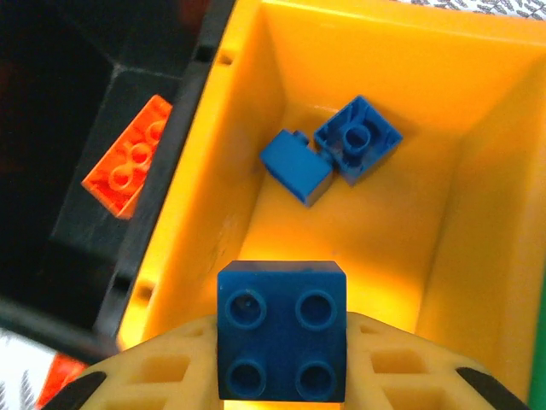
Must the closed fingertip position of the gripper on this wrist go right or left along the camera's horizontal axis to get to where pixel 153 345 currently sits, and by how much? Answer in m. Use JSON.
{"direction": "left", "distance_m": 0.028}

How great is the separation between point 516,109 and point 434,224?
0.070m

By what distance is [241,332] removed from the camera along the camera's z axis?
0.251 feet

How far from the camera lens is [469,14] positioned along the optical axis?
0.363 feet

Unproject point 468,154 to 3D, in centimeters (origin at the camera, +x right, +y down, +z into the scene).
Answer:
(9.2, -2.4, 15.7)

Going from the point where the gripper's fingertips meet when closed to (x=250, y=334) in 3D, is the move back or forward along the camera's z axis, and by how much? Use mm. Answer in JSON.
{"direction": "back", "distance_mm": 17}

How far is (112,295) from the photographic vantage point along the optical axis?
0.114 meters

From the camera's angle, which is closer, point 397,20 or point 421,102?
point 397,20

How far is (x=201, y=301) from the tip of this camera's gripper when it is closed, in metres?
0.064

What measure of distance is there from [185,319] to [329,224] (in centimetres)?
8.8

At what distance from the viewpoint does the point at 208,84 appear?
0.399 ft

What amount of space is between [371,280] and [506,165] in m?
0.083

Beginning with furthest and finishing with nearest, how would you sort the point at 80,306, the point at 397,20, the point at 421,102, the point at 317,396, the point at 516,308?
the point at 80,306 > the point at 421,102 > the point at 397,20 > the point at 516,308 > the point at 317,396

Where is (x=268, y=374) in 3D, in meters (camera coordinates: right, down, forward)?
(-0.002, 0.039, 0.075)

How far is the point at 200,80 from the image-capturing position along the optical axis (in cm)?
12.3

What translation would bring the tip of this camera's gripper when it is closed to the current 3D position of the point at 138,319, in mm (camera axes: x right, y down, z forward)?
(-47, 2, 16)

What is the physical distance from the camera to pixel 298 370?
0.243 ft

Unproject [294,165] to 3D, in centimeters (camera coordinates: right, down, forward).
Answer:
(0.9, -1.8, 15.7)

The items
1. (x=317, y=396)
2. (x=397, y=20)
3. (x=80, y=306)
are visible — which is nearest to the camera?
(x=317, y=396)

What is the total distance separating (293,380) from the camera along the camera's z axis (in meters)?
0.075

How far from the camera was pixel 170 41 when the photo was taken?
0.563 feet

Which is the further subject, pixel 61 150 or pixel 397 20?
pixel 61 150

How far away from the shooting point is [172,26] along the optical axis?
0.157 metres

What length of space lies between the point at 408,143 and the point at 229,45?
4.28 inches

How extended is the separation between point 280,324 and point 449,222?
0.120 m

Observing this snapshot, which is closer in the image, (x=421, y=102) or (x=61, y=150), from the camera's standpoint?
(x=421, y=102)

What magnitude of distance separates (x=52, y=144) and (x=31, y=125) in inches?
0.67
